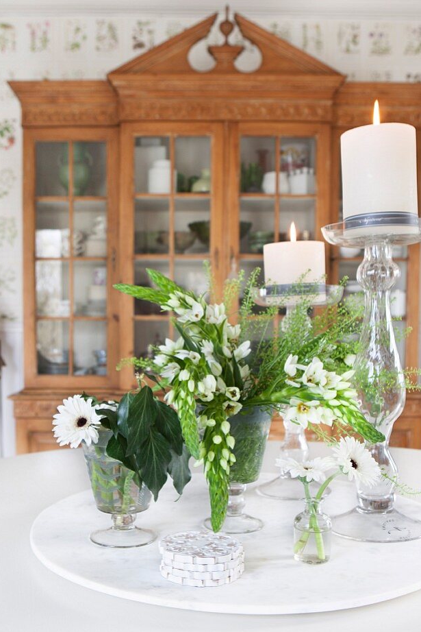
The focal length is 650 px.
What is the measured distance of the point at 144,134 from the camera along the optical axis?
2726mm

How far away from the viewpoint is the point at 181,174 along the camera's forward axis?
2778 millimetres

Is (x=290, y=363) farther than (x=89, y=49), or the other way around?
(x=89, y=49)

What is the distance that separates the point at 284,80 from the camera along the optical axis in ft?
8.73

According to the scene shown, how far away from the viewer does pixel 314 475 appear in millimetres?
789

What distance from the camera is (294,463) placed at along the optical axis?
31.2 inches

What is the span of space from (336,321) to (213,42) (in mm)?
2552

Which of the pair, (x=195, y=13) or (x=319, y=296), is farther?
(x=195, y=13)

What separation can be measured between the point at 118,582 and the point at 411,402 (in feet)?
7.52

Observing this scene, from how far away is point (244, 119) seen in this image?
272 centimetres

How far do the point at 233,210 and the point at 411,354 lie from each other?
101cm

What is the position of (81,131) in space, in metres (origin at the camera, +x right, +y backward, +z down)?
(-0.56, -2.81, -0.81)

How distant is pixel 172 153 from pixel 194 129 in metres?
0.14

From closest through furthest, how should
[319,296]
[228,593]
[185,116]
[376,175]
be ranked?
[228,593] < [376,175] < [319,296] < [185,116]

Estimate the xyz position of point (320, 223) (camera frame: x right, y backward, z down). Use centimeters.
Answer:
(47, -277, -40)

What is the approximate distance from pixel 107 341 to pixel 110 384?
190 mm

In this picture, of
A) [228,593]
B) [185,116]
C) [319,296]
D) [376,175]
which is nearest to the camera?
[228,593]

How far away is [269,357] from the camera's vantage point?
93 centimetres

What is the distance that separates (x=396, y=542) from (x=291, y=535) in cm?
14

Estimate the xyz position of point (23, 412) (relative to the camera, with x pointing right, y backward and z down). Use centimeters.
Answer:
(-81, -279, 42)

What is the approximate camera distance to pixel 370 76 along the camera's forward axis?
318 centimetres

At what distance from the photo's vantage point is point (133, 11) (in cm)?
313

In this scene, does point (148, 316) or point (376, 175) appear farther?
point (148, 316)
